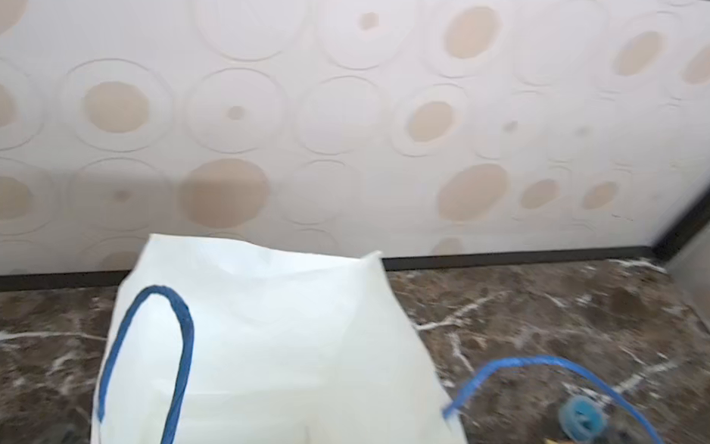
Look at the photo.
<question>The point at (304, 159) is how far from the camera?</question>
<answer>576 millimetres</answer>
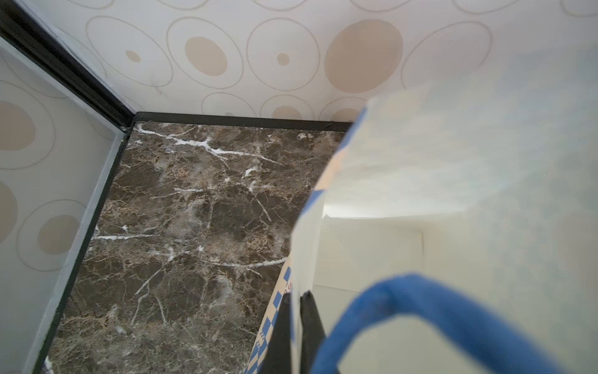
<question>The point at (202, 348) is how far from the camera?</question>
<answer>265 millimetres</answer>
